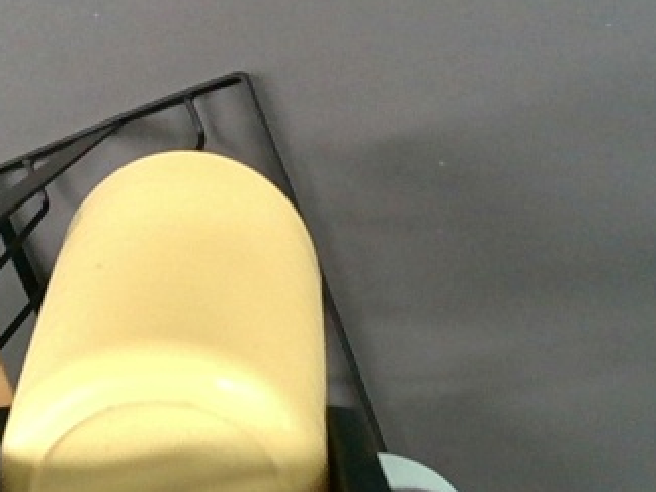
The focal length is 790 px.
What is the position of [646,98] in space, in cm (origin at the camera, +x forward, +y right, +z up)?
(33.9, 12.9, 6.1)

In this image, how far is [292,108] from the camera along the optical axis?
0.336 metres

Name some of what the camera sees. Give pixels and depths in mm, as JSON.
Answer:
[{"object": "cup", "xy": [171, 401], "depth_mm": 128}]

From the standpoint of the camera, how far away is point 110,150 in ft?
1.113

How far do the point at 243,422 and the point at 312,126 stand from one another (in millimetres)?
224

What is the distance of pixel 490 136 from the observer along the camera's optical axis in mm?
342

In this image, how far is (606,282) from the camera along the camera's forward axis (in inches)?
14.35

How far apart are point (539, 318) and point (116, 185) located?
233mm

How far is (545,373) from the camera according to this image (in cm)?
37.8

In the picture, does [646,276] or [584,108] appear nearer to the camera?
[584,108]

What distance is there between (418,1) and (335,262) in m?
0.119

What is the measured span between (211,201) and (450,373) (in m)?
0.226

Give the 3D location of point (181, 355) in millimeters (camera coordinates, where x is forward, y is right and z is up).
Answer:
(130, -25, -18)

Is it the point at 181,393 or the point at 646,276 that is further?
the point at 646,276

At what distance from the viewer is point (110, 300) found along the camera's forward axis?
14.4 centimetres

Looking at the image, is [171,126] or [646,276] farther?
[646,276]

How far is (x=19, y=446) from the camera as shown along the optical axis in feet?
0.421

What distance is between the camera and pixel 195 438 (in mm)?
130
